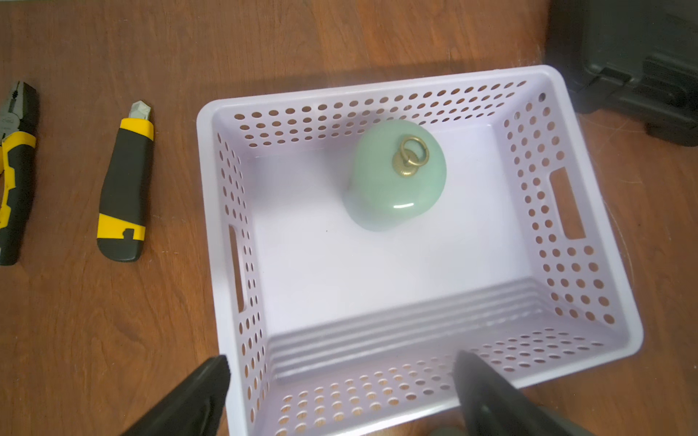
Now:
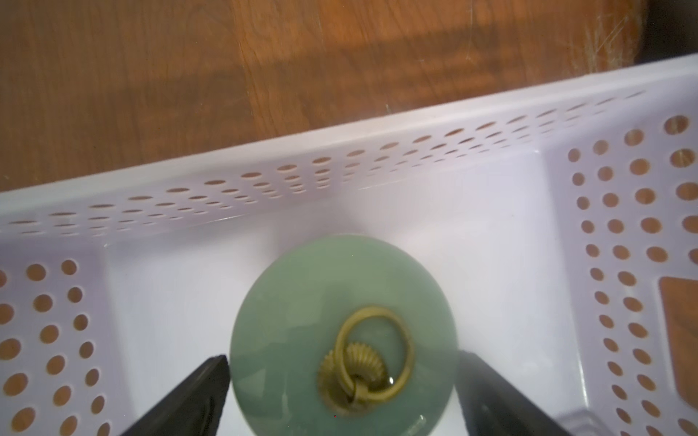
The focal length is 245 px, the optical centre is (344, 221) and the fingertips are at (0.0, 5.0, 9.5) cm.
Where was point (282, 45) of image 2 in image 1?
[347, 63]
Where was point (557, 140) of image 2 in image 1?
[497, 117]
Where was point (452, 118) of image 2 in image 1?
[439, 82]
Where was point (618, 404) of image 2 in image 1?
[543, 262]
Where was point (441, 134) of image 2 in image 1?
[435, 92]
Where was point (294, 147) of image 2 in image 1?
[361, 89]
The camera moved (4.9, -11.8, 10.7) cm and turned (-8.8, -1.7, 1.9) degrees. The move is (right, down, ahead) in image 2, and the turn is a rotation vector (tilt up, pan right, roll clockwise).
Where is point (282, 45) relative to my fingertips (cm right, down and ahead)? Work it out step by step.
Same point in image 1: (347, 63)
Lens distortion: small
Without the rotation = (347, 63) rotated by (8.8, 1.7, -1.9) degrees = (349, 3)
Disparity in x = 349 - 282 = 67 px
Pixels from centre = 349 - 344 = 5 px
Depth = (focal length × move right - pixels from centre × move ahead) / disparity = (245 × 4.9 - 5 × 10.7) / 67 = (1200.5 - 53.5) / 67 = 1147 / 67 = 17.1 cm
Right of the camera ≈ -4.3 cm
Down from the camera ≈ -11.5 cm
From the fingertips = (right, down, depth) - fingertips = (-4.3, -11.5, 17.1) - (0.0, 5.0, 9.5) = (-4.3, -16.5, 7.6) cm
Between the fingers? no
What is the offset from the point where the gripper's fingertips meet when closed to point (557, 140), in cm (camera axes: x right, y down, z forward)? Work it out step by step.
Same point in image 1: (497, 117)
Lens distortion: small, but non-square pixels can throw off triangulation
Depth by eye ≈ 16.4 cm
Right of the camera ≈ 14.3 cm
Down from the camera ≈ -5.1 cm
From the fingertips = (right, down, depth) - fingertips = (14.3, -5.1, 16.4) - (0.0, 5.0, 9.5) = (14.3, -10.1, 6.9) cm
Between the fingers? no
